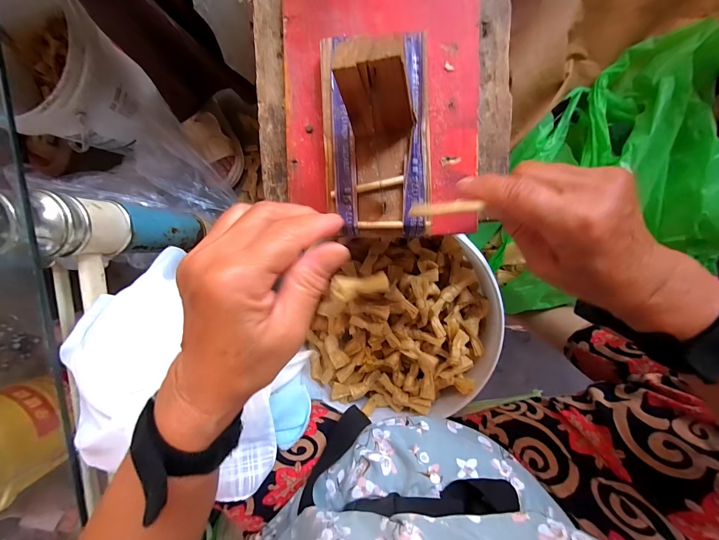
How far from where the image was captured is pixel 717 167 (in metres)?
0.377

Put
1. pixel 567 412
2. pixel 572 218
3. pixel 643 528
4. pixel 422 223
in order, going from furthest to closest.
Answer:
pixel 567 412 > pixel 643 528 > pixel 422 223 > pixel 572 218

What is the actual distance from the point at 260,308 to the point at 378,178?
0.152 m

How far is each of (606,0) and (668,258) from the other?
427 mm

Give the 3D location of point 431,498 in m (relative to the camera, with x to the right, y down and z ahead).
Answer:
(0.068, 0.215, 0.290)

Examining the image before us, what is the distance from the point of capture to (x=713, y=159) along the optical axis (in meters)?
0.375

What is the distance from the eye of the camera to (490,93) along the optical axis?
0.268 metres

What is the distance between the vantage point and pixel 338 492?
12.30 inches

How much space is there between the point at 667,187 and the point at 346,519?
553mm

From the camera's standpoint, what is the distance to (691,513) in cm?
27.4

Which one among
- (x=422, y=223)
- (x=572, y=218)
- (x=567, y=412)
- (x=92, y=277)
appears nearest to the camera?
(x=572, y=218)

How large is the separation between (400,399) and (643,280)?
1.024 ft

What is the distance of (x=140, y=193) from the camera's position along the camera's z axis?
25.02 inches

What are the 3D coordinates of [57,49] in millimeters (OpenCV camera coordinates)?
(-553, -403, 563)

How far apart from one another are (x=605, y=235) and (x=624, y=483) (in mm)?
289

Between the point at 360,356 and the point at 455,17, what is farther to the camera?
the point at 360,356

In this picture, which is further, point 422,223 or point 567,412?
point 567,412

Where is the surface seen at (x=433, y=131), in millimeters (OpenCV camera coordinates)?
(63, -119, 265)

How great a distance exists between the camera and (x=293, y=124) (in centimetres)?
27.9

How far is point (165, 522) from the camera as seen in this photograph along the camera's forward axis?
192 millimetres

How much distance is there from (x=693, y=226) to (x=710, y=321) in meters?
0.330

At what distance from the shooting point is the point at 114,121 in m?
0.621
